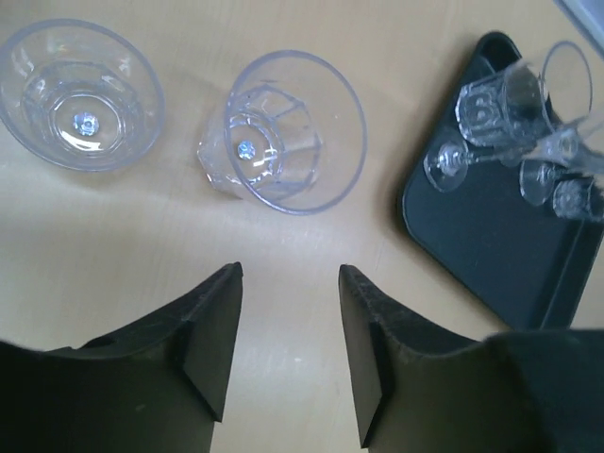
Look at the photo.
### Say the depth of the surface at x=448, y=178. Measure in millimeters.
~370 millimeters

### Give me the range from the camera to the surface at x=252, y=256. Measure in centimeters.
~28 centimeters

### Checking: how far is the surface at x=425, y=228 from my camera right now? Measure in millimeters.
~361 millimeters

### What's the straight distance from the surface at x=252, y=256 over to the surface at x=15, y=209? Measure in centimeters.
~15 centimeters

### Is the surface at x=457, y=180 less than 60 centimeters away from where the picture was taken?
Yep

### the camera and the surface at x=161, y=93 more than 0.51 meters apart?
Nope

